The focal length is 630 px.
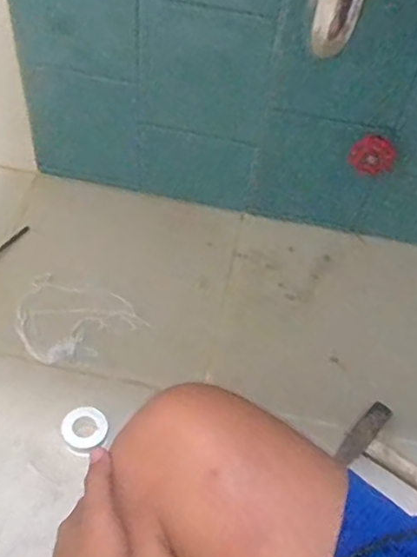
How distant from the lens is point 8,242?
2.786 ft

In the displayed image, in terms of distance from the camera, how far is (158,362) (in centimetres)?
75.5

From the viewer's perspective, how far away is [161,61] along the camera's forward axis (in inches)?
30.26

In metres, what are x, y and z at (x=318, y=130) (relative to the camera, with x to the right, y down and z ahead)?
(0.131, -0.176, 0.790)

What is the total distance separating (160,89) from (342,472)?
510 mm

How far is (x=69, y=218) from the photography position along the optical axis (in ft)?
2.921

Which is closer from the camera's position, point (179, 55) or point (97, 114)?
point (179, 55)

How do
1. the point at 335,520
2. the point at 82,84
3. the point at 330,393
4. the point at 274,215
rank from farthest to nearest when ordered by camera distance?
the point at 274,215, the point at 82,84, the point at 330,393, the point at 335,520

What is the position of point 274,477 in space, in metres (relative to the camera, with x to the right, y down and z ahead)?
(0.051, 0.152, 0.477)

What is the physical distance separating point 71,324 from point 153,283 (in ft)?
0.411

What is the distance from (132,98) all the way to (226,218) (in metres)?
0.209

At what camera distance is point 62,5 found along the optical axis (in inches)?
29.05

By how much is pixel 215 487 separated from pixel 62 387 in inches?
12.14

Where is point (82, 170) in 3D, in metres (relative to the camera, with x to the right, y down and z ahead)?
(-0.184, -0.154, 0.930)

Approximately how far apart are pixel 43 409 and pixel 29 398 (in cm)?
2.2

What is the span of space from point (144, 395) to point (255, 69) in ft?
1.281

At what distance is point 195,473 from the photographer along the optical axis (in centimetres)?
47.4

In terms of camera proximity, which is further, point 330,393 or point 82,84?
point 82,84

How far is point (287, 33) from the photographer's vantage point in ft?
2.293

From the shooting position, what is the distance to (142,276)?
0.837m

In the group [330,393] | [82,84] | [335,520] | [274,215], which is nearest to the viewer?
[335,520]

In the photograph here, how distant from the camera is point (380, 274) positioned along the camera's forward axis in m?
0.858

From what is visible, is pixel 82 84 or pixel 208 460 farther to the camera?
pixel 82 84
